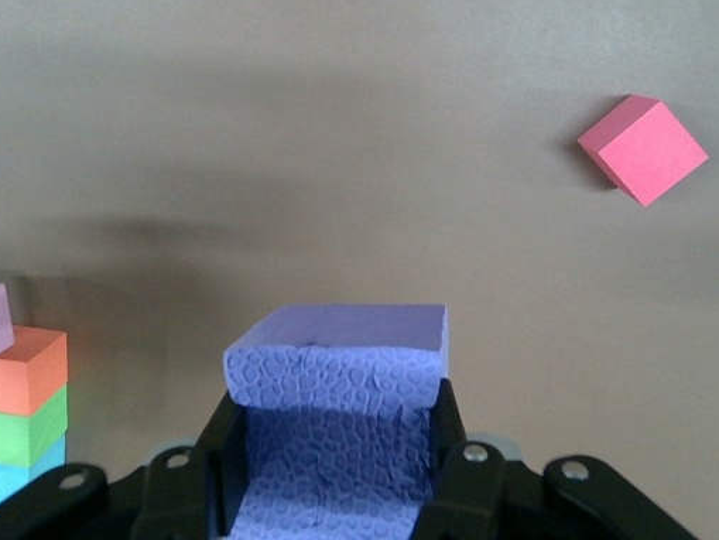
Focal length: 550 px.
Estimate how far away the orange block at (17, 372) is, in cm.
51.2
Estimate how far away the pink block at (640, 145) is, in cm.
44.1
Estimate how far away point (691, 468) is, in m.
0.549
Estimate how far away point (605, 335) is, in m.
0.518
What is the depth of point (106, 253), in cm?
53.4
